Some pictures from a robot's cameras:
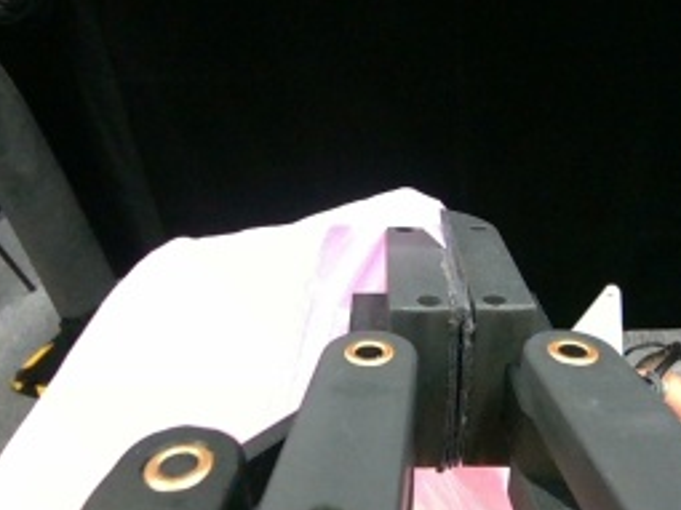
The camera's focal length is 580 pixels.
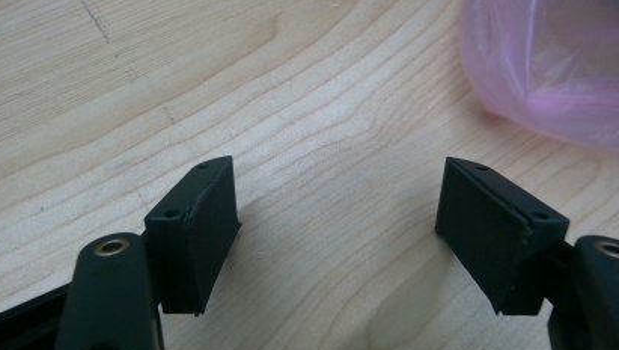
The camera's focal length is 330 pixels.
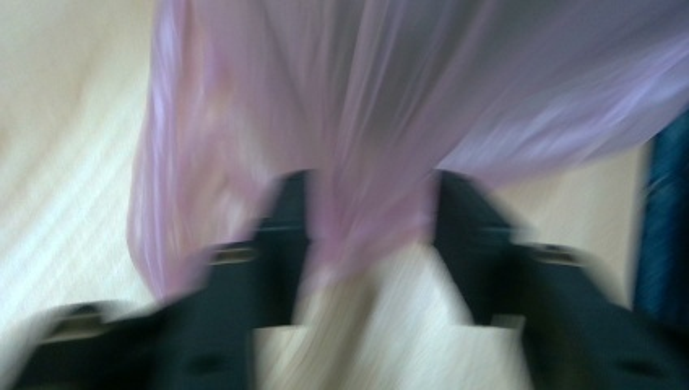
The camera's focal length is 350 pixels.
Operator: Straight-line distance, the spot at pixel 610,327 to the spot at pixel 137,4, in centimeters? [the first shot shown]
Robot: 113.0
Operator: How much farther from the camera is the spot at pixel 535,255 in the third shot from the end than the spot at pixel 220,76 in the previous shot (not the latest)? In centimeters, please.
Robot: 112.1
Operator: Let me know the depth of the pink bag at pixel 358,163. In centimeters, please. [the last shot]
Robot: 13.5
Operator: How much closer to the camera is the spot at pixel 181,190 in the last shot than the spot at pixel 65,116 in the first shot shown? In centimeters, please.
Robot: 126.3
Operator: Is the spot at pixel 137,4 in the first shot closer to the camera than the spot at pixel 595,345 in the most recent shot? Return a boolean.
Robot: False
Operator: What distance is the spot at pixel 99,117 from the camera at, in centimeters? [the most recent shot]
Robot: 14.6
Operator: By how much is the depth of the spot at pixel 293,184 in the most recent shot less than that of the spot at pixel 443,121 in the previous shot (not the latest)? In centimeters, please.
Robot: 3.2
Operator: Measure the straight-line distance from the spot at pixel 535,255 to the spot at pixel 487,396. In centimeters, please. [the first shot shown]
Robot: 124.0
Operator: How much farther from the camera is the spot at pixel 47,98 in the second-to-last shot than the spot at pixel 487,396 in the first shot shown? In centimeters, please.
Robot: 4.4
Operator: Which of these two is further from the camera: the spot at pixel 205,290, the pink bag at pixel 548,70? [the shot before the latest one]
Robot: pink bag at pixel 548,70
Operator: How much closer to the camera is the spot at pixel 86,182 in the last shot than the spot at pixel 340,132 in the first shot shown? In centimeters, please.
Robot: 107.6
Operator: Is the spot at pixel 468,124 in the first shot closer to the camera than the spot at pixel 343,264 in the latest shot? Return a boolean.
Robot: False
